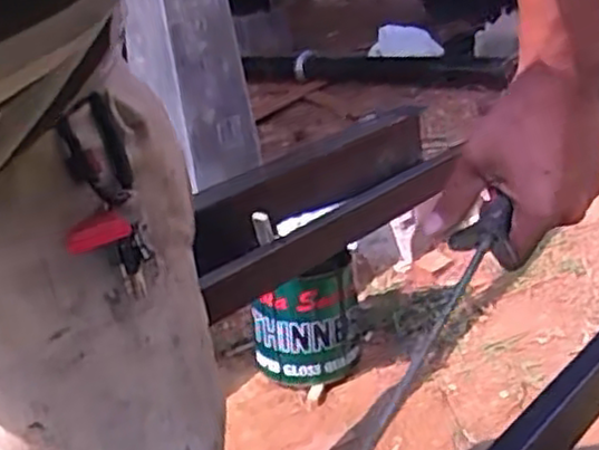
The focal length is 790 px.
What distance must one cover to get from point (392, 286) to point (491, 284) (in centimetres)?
21.3

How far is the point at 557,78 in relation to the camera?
475 millimetres

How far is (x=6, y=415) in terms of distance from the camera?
18.95 inches

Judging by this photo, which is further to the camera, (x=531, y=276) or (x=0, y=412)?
(x=531, y=276)

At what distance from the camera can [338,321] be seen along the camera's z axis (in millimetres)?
1280

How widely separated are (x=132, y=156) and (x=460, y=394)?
87.5 cm

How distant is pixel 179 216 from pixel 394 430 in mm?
746

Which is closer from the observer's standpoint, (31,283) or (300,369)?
(31,283)

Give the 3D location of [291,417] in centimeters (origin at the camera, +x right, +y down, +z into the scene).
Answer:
(-1.1, 30.2, 125.1)

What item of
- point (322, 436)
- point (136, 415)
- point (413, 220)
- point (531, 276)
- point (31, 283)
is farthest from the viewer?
point (413, 220)

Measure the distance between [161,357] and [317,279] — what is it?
2.450 feet

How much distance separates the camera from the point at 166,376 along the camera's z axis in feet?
1.721

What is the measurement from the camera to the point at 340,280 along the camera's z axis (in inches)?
50.60

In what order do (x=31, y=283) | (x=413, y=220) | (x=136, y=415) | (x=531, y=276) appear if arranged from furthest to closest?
(x=413, y=220) → (x=531, y=276) → (x=136, y=415) → (x=31, y=283)

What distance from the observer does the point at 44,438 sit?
488 millimetres

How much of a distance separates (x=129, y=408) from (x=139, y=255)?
100mm

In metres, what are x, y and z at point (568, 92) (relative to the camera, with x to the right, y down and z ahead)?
(0.169, -0.083, 0.482)

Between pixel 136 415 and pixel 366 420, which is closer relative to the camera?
pixel 136 415

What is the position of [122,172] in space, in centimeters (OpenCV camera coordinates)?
(-11.0, -3.3, 50.1)

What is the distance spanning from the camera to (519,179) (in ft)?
1.608

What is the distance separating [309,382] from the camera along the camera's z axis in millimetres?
1303

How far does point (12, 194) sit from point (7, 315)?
0.069m

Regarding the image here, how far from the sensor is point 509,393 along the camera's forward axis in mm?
1204
